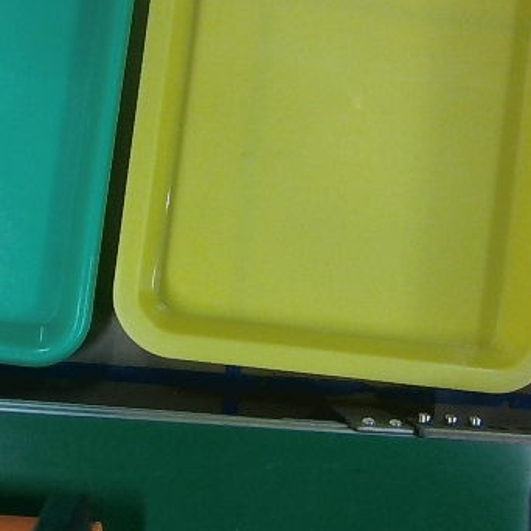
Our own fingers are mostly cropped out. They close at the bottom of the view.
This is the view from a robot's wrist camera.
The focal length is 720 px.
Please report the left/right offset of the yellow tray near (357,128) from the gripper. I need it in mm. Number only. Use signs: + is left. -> -53
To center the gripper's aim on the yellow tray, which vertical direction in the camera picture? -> up
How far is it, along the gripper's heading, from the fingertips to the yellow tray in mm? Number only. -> 300
